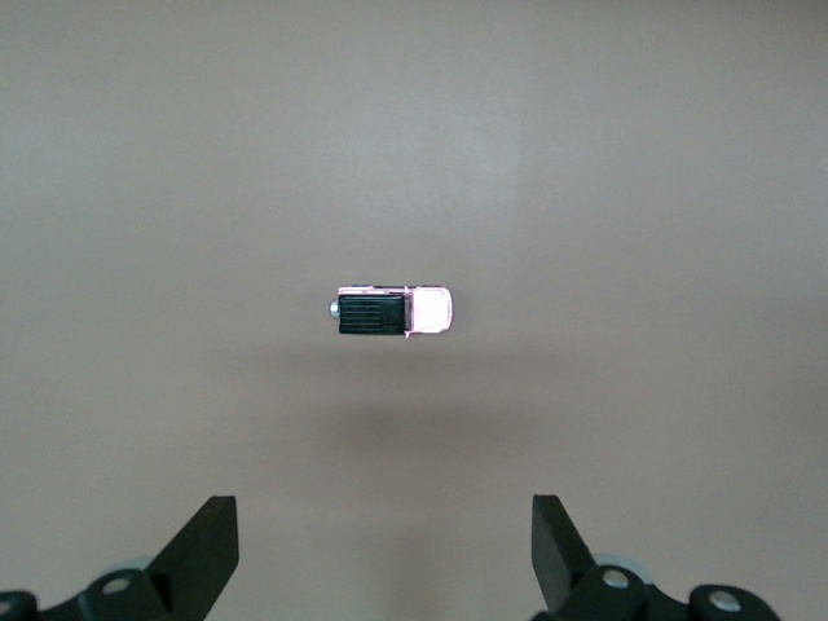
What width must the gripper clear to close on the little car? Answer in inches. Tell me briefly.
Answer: The little car: about 2.1 inches.
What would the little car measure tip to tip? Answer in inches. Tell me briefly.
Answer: Roughly 5.2 inches.
